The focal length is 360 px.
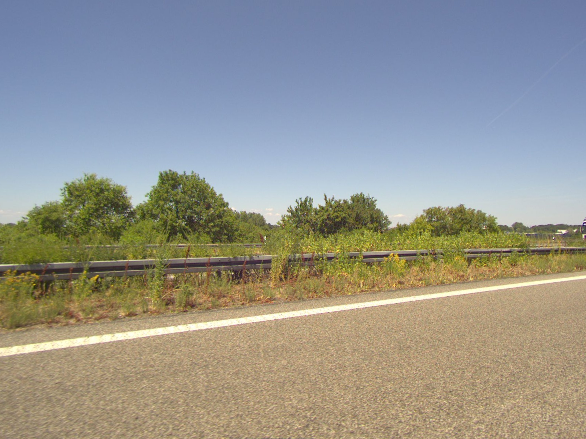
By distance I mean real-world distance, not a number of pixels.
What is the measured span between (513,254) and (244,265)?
436 inches

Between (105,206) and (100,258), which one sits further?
(105,206)

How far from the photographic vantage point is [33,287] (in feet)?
19.1

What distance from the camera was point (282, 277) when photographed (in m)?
9.21

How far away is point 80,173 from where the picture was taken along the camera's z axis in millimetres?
33626

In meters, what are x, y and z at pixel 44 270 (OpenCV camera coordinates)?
(-4.40, 0.87, 6.23)

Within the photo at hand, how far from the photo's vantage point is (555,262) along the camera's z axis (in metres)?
14.5

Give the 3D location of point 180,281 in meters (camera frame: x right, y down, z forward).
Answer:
(-2.35, 1.23, 7.41)

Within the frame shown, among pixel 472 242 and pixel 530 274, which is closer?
pixel 530 274

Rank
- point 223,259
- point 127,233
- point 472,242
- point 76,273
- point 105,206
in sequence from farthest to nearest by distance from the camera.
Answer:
point 105,206 > point 127,233 > point 472,242 > point 223,259 > point 76,273

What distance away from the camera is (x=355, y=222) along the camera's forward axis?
140 ft

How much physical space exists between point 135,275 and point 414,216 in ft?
159

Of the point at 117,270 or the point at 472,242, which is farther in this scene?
the point at 472,242

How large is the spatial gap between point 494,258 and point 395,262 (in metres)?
5.63

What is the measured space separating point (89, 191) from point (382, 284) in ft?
101

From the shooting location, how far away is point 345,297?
7.17 meters

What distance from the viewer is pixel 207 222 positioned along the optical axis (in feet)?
131

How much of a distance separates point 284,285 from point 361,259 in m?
3.20

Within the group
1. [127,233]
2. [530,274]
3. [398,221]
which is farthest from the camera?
[398,221]

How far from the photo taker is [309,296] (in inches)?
282

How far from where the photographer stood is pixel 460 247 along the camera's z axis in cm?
1222

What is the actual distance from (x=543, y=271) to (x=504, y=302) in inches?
259

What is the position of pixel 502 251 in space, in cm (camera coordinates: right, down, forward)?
(797, 117, 1407)
